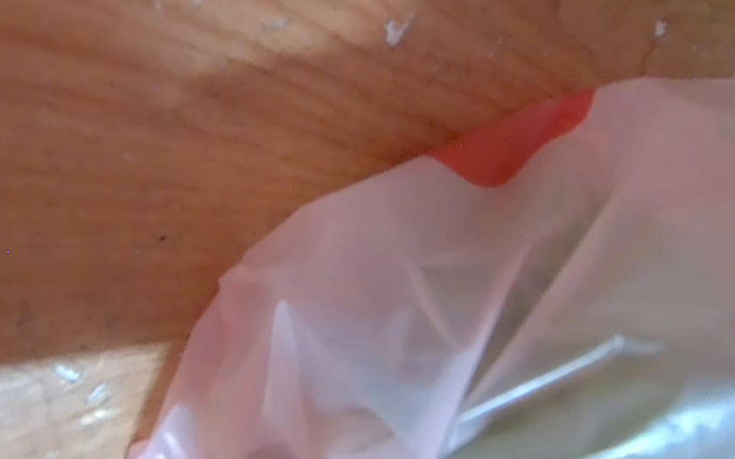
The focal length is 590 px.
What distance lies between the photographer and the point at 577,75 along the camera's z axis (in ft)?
0.450

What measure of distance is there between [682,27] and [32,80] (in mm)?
149

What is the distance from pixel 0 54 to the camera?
0.066m

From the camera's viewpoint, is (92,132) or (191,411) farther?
(191,411)

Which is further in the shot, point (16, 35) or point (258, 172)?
point (258, 172)

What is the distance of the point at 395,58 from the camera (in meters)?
0.103

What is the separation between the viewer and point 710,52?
0.167 meters

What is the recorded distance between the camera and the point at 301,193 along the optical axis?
105mm

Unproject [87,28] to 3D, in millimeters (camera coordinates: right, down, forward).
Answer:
(-37, -25, 71)

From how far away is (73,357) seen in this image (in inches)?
3.62

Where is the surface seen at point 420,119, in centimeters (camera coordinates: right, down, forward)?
(0.9, -2.0, 11.4)

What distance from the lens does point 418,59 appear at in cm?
10.7

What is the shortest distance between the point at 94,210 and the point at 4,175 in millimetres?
13

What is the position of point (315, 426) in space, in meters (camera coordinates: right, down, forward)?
(-0.009, 0.029, 0.098)

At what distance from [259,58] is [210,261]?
0.034m

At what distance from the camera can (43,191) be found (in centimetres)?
7.7

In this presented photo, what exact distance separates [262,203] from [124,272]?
0.025m

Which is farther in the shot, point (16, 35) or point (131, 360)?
point (131, 360)

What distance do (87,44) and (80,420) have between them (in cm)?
6.1

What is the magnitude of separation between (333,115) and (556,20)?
0.054 m

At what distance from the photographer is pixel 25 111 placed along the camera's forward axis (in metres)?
0.071
